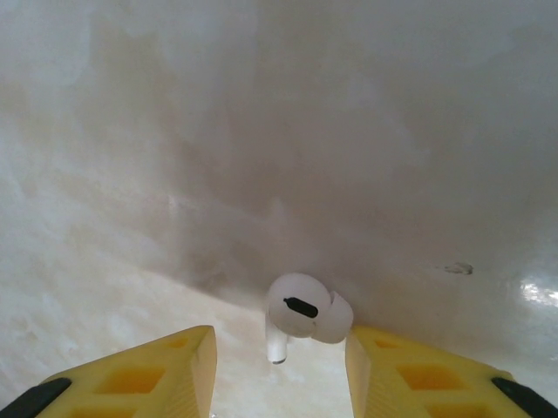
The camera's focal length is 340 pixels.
Operator: Identify the one closer to the camera: the point at [209, 238] or the point at [350, 68]. Format: JSON
Robot: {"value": "point at [350, 68]"}
Operator: Identify the one closer to the camera: the point at [349, 246] or the point at [264, 398]. Format: JSON
Robot: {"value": "point at [349, 246]"}
Operator: How far is the point at [209, 238] to the point at [439, 82] (m)? Format: JSON
Robot: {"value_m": 0.069}
Operator: Distance of the point at [439, 82] from the lens (m)? Format: JSON
Robot: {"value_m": 0.065}
